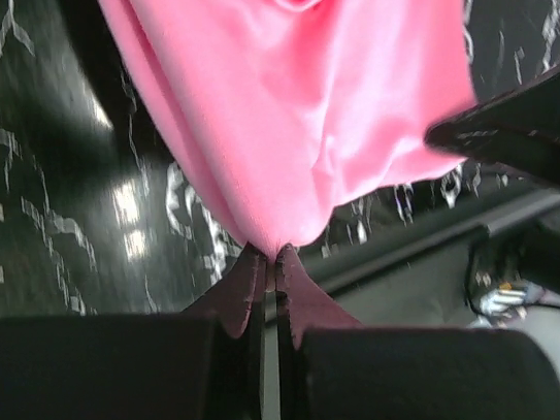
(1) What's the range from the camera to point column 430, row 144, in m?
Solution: About 0.246 metres.
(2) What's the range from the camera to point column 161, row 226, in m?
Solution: About 0.212 metres.
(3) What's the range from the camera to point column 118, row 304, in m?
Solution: About 0.212 metres.
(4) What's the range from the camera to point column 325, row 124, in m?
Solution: About 0.213 metres.
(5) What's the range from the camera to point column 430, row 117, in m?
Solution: About 0.246 metres.
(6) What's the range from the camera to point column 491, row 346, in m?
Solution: About 0.033 metres.
